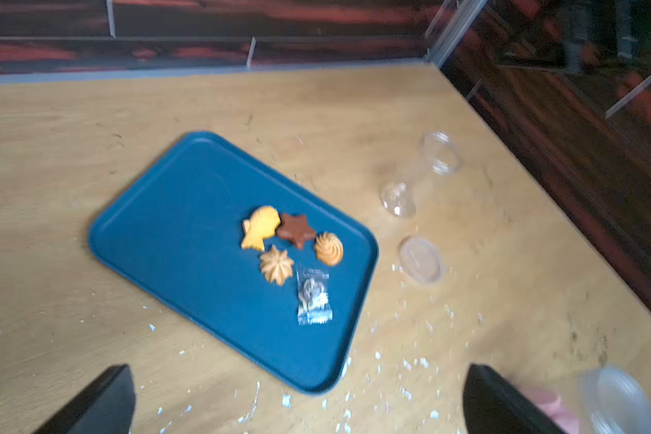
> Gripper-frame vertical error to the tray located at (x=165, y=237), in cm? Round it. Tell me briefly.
You'd move 14 centimeters down.
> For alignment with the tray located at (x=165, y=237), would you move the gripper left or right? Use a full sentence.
Relative to my fingers, the tray is on my left.
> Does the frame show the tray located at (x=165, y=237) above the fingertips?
Yes.
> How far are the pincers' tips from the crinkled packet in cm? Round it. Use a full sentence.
The separation between the fingertips and the crinkled packet measures 32 centimeters.
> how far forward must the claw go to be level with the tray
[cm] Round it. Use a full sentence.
Along the gripper's pointing direction, the tray lies ahead of the fingertips by 27 centimeters.
